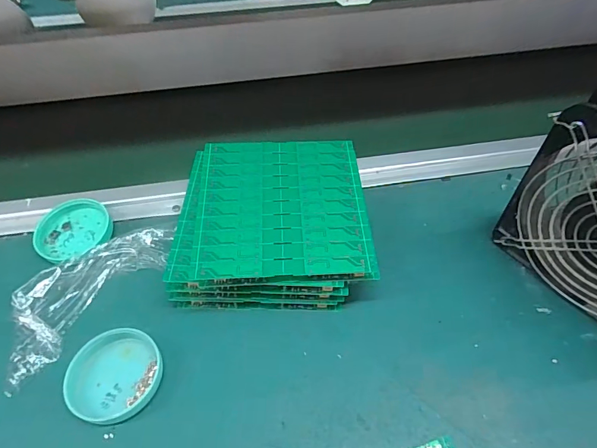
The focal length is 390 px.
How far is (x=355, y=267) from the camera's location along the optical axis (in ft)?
0.942

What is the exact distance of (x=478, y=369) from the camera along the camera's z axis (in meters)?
0.289

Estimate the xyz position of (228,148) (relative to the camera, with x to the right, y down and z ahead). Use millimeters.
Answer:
(-64, -69, 361)

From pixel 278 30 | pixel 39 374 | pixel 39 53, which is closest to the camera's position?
pixel 39 374

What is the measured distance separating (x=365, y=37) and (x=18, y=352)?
53.9 centimetres

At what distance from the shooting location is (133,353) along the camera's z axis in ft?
0.998

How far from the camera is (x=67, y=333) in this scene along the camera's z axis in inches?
12.32

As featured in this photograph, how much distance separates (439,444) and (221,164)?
26.9cm

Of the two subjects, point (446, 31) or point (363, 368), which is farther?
point (446, 31)

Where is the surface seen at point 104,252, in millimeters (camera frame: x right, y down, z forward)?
(-171, 25, 345)

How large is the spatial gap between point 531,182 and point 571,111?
60 mm

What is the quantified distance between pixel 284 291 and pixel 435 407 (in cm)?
13.5

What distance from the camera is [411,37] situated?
1.777ft

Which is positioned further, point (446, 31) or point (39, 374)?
point (446, 31)

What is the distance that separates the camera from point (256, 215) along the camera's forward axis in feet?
1.031

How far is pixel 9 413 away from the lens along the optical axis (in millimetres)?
270

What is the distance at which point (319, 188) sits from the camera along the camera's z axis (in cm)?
33.1

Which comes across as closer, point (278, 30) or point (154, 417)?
point (154, 417)

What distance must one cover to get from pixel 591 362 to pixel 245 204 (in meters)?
0.289

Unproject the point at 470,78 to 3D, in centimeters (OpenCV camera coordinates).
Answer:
(21.4, -18.2, 48.7)

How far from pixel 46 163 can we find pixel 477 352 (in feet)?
1.708

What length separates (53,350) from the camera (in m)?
0.302

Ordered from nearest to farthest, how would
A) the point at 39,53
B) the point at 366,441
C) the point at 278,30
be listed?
the point at 366,441 < the point at 39,53 < the point at 278,30
